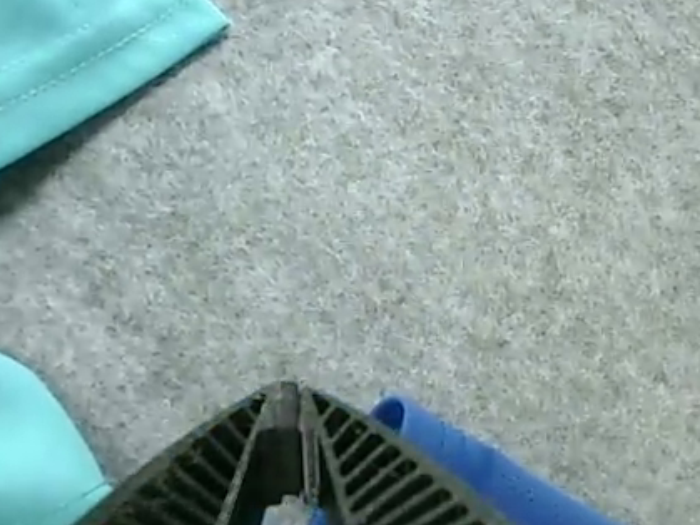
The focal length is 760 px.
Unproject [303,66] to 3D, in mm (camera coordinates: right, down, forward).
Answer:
(-12, -48, 188)

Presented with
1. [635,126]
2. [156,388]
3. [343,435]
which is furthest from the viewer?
[635,126]

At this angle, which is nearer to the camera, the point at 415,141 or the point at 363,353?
the point at 363,353

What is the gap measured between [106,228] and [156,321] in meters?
0.02

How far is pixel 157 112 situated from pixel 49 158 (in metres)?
0.03

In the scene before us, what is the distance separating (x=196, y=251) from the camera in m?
0.17

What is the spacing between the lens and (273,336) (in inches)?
6.47

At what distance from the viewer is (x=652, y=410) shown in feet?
0.61

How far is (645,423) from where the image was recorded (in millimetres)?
184

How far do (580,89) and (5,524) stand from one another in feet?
0.57

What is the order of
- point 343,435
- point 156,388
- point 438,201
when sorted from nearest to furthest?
point 343,435
point 156,388
point 438,201

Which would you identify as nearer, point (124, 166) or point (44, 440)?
point (44, 440)

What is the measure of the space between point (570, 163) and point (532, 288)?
3.9 cm

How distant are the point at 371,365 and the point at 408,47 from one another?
85 mm

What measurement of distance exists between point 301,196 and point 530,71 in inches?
3.03

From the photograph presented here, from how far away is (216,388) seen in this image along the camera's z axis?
157 millimetres

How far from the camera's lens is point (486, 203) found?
0.629ft

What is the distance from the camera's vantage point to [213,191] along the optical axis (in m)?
0.17

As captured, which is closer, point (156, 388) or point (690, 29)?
point (156, 388)

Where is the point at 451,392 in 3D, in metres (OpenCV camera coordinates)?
(0.023, 0.029, 0.172)

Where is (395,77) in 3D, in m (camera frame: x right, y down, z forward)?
(0.011, -0.047, 0.195)

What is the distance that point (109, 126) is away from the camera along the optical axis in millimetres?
169

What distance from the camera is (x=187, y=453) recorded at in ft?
0.36
